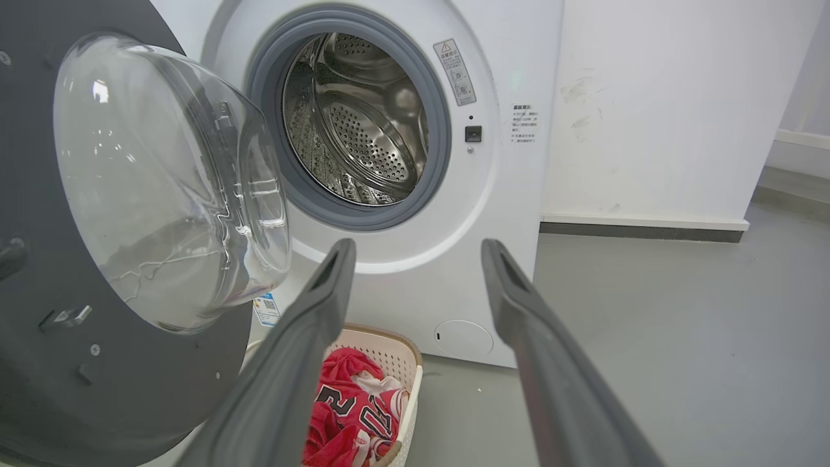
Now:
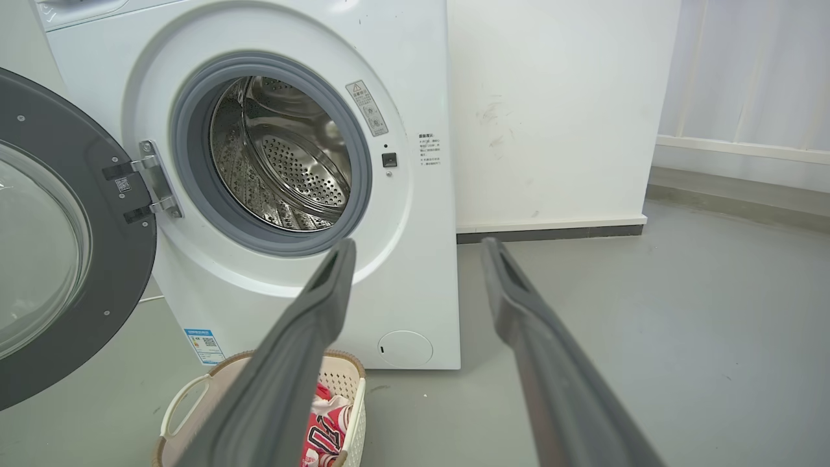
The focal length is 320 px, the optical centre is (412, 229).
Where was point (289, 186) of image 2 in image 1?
[353, 157]
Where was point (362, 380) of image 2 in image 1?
[419, 367]
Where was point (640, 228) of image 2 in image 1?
[739, 235]
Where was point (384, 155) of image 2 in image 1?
[467, 128]
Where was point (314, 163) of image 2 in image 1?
[380, 135]
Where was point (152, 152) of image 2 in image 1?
[227, 112]
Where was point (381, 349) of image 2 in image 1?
[437, 336]
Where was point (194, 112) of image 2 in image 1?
[270, 71]
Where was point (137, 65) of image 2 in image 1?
[217, 19]
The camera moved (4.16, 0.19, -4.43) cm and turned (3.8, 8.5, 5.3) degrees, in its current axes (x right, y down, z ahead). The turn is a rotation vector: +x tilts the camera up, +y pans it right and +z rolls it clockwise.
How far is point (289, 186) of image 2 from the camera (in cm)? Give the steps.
Match in image 1: (353, 157)
Lens distortion: small
Without the rotation = (353, 157) rotated by (-3.8, -8.5, -5.3) degrees = (298, 185)
Disparity in x = 298 − 289 = 9 px, too small to triangulate
Depth ≈ 92.7 cm
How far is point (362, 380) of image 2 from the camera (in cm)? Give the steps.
Match in image 1: (419, 367)
Lens distortion: small
Without the rotation = (419, 367) rotated by (-3.8, -8.5, -5.3) degrees = (385, 395)
Disparity in x = 385 − 362 = 23 px
Pixels from centre = 385 − 412 = -27 px
Depth = (focal length × move right − pixels from centre × move ahead) / disparity = (320 × 4.16 − (-27) × (-4.43)) / 23 = (1331.2 − 119.61) / 23 = 1211.59 / 23 = 52.7 cm
